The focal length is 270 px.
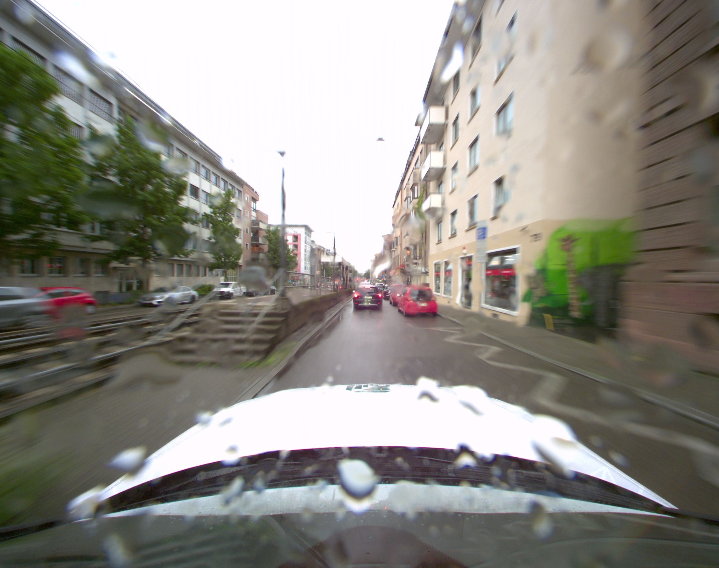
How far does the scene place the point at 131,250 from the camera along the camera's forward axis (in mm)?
17734

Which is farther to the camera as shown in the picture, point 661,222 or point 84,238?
point 84,238

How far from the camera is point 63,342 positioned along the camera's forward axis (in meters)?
7.04

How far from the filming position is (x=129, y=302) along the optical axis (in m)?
18.6

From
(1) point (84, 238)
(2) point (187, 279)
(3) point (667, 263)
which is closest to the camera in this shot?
(3) point (667, 263)

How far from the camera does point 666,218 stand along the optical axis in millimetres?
4968

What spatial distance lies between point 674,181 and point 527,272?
477cm

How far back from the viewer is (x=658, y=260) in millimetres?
5080

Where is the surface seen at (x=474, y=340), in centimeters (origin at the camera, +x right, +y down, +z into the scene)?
(304, 159, 747)

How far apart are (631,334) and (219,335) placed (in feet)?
28.4

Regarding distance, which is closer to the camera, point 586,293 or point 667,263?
point 667,263

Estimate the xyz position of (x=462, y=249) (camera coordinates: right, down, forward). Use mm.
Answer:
(5674, -1864, 15522)

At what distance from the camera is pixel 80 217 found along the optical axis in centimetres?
1385

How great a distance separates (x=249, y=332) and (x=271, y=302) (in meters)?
1.71

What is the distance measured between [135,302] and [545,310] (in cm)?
2460

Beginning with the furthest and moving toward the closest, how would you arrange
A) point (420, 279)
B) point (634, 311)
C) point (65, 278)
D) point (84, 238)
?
1. point (420, 279)
2. point (65, 278)
3. point (84, 238)
4. point (634, 311)

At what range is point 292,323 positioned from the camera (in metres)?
7.51

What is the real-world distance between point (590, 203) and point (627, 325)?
4762 mm

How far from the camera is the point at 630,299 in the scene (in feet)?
18.2

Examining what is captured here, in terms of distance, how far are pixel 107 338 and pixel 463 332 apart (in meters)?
10.4

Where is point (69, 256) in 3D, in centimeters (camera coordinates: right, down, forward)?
(-2109, -179, 1921)

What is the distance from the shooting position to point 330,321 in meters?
11.2

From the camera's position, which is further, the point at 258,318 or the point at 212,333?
the point at 258,318
